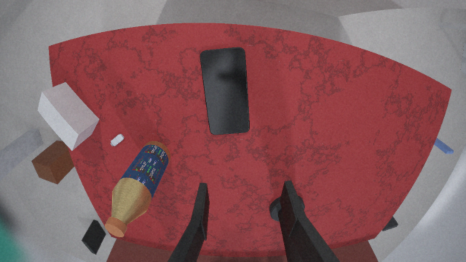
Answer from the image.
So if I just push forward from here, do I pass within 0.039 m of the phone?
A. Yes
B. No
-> A. Yes
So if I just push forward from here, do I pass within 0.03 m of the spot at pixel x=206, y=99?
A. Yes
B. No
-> B. No
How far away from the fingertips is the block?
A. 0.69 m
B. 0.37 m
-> B. 0.37 m
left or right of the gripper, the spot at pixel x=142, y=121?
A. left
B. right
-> A. left
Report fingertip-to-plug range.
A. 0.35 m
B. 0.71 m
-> A. 0.35 m
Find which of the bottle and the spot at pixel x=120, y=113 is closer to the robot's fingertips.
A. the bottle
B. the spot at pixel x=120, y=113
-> A. the bottle
